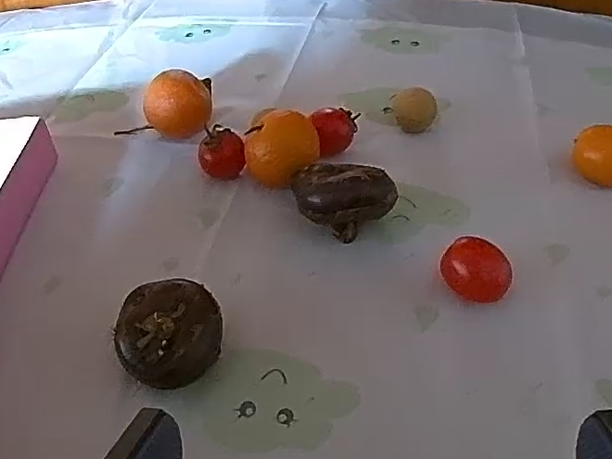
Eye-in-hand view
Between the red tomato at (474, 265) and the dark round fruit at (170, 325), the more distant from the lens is the red tomato.
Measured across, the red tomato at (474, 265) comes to 0.031 metres.
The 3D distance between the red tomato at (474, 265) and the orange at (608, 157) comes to 0.119 metres.
